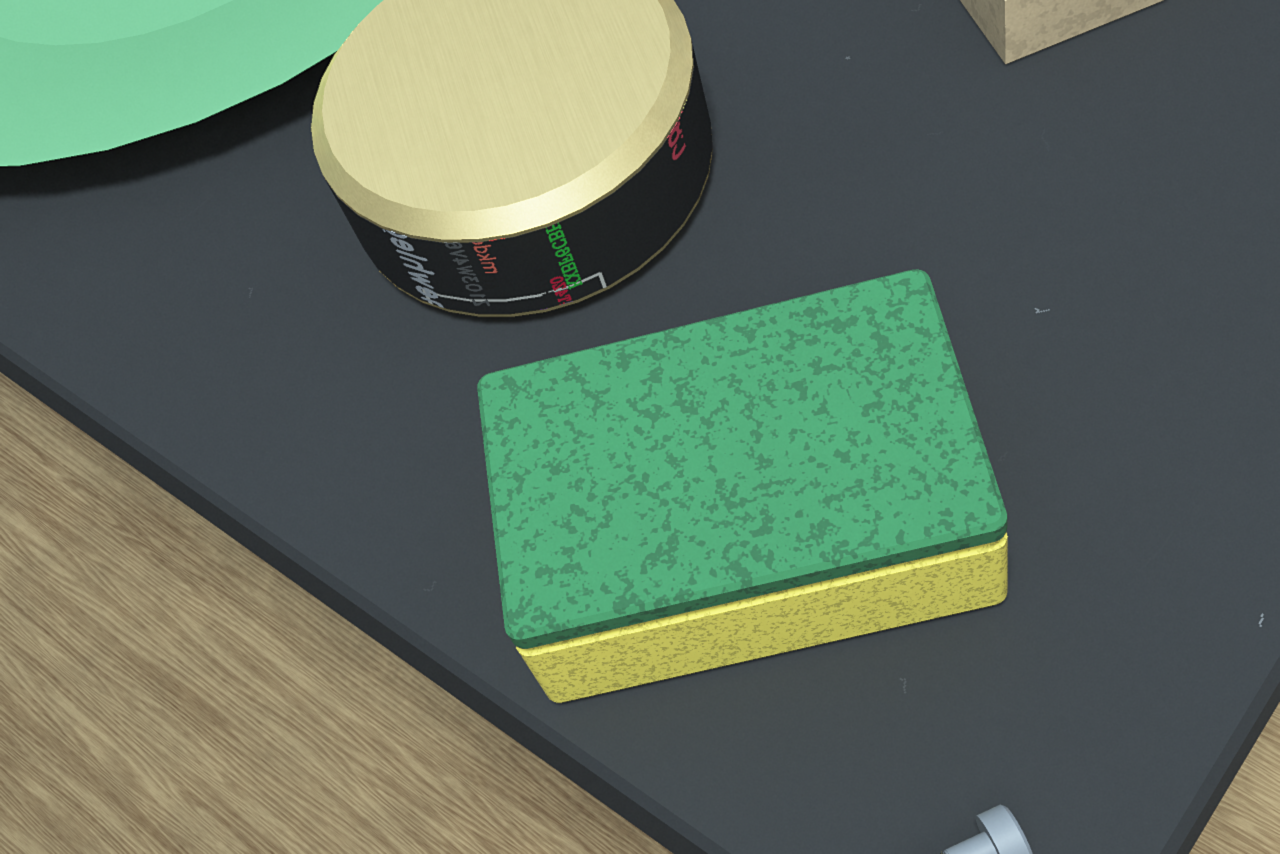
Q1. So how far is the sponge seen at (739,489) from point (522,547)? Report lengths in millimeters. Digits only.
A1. 39

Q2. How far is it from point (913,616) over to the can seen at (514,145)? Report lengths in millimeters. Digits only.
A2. 125

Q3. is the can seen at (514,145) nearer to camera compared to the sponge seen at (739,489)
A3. no

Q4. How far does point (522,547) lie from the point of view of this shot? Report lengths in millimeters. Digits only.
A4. 276

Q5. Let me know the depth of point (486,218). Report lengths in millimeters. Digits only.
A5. 315

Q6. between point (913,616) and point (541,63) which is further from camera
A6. point (541,63)

